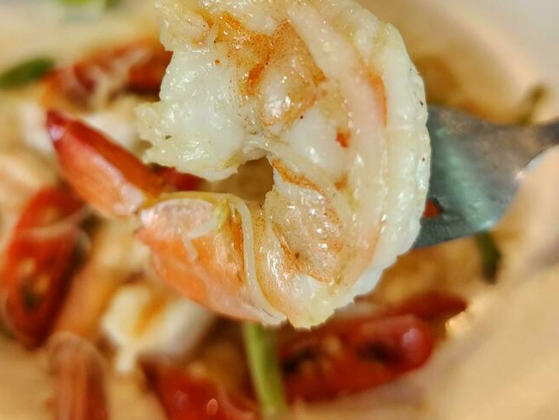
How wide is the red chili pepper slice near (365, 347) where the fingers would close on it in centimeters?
Looks like 1.5 centimeters.
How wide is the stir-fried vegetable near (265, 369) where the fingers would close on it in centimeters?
Looks like 0.6 centimeters.
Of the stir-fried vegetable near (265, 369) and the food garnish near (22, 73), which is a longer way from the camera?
Looks like the food garnish.
